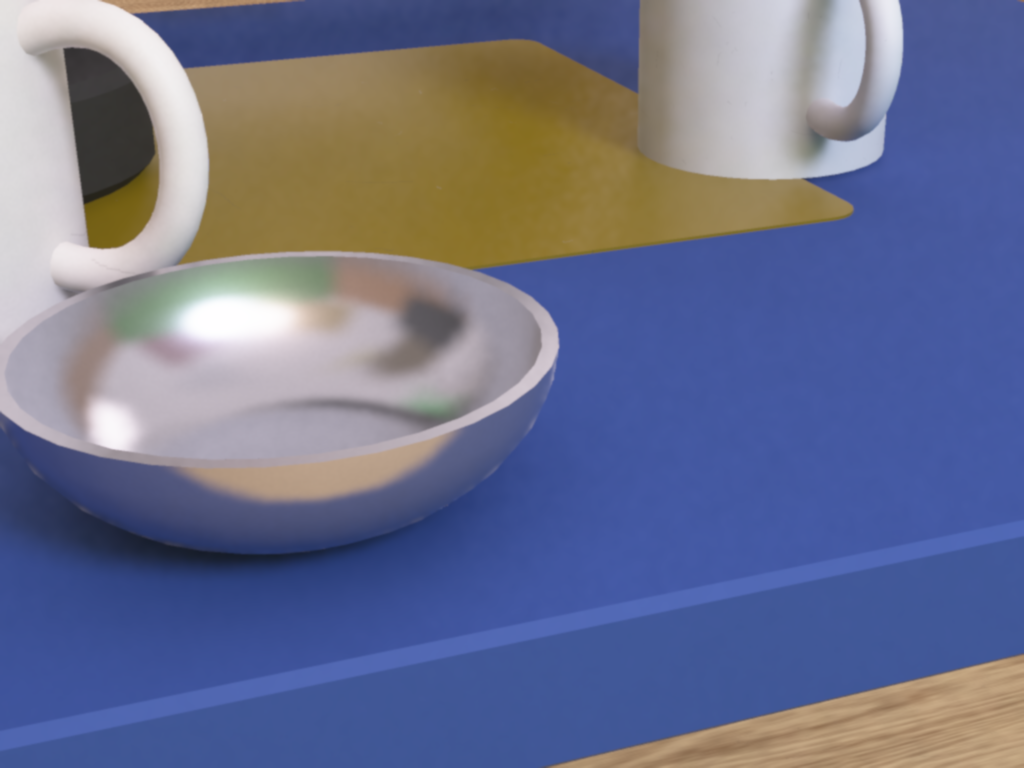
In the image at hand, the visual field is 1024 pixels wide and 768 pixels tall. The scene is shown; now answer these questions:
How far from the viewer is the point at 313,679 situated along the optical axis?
241mm

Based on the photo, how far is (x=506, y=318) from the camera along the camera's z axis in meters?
0.305

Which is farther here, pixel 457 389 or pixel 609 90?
pixel 609 90

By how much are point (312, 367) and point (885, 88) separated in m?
0.193

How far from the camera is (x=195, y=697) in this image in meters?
0.235

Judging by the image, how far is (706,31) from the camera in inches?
18.19

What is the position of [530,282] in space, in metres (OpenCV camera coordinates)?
(0.005, -0.025, 0.397)

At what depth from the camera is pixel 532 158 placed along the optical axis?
498 millimetres

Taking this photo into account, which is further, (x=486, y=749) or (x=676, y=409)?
(x=676, y=409)

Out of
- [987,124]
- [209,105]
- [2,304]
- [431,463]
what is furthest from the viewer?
[209,105]

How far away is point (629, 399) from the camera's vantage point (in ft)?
1.083

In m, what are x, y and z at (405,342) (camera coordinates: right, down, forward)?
(-0.022, -0.008, 0.322)

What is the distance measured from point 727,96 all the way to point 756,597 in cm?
23.7

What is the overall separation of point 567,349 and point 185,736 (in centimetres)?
14.7

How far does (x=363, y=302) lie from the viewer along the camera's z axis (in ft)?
1.071

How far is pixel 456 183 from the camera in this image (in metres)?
0.474

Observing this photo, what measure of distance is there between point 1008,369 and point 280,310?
0.156 meters
